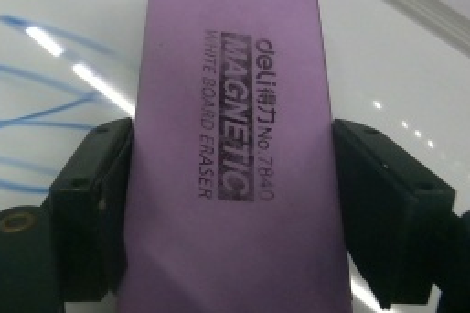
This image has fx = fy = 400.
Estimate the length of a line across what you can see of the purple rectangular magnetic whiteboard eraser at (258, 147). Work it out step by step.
Real size ≈ 4.3 cm
Edge pixels: (134, 147), (331, 147)
Size in the image = 331 - 134 = 197 px
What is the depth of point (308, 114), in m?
0.088
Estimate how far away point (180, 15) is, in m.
0.092
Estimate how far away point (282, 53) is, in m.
0.091
